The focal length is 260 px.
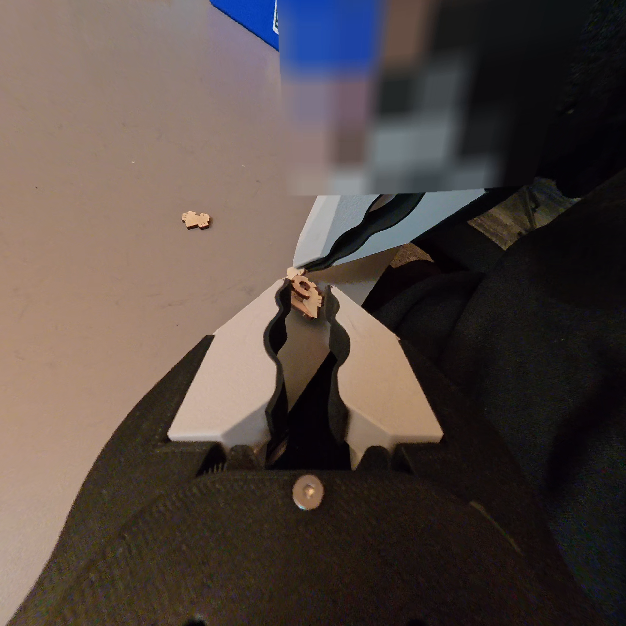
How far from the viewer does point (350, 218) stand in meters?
0.126

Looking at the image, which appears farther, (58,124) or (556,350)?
(58,124)

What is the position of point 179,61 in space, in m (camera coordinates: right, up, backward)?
(-0.138, 0.260, -0.271)

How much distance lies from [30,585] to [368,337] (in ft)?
0.449

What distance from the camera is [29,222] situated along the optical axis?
0.468 ft

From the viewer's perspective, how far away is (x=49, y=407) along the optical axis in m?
0.108

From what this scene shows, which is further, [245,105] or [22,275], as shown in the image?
[245,105]

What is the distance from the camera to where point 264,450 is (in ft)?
0.317

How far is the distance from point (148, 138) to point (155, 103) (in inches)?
2.03

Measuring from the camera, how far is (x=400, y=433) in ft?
0.211

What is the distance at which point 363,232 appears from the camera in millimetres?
141

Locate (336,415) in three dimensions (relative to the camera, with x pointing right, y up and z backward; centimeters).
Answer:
(0.8, -3.2, -8.3)

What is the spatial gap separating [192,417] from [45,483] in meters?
0.082

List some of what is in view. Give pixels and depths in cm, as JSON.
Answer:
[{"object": "grey table", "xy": [101, 135], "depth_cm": 18.9}, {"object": "small wooden assembly", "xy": [305, 298], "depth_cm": 15.8}]

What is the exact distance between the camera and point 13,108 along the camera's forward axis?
17.7 centimetres

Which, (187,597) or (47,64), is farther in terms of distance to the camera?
(47,64)

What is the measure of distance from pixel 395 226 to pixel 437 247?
0.246 meters

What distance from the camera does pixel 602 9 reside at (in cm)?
7.6
